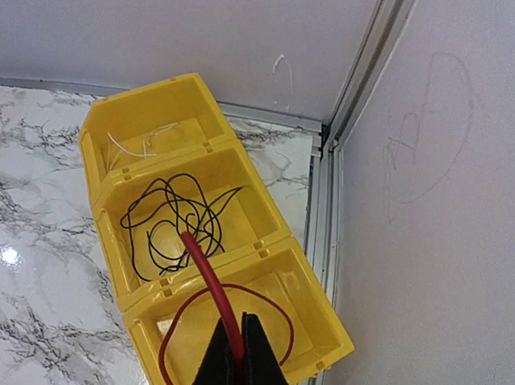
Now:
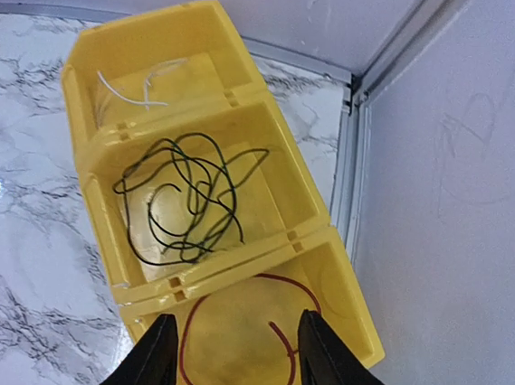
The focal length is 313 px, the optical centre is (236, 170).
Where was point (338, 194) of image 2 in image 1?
[313, 225]
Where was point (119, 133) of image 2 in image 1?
[124, 175]
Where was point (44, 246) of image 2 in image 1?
[63, 272]
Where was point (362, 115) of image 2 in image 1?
[336, 158]
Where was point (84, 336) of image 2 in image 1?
[93, 347]
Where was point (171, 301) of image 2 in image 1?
[161, 297]
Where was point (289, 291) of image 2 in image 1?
[270, 306]
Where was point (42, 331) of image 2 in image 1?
[56, 343]
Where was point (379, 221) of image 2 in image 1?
[352, 243]
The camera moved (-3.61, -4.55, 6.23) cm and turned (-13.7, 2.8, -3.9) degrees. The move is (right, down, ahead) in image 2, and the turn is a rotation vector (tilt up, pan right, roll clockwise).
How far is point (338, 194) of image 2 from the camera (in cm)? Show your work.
Match in image 1: (313, 225)
Lens distortion: small
Corrected for the turn = (313, 225) rotated by (13.7, -2.8, 3.9) degrees = (295, 154)
Disparity in x = 295 - 338 = -43 px
Pixels from centre = 295 - 236 = 59 px
Depth = (focal length · move right - pixels from centre · move ahead) / disparity = (313 · (-3.61) - 59 · 6.23) / (-43) = (-1129.93 - 367.57) / (-43) = -1497.5 / (-43) = 34.8 cm
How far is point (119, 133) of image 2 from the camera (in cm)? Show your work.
Match in image 1: (124, 175)
Lens distortion: too large to triangulate
Depth ≈ 22.2 cm
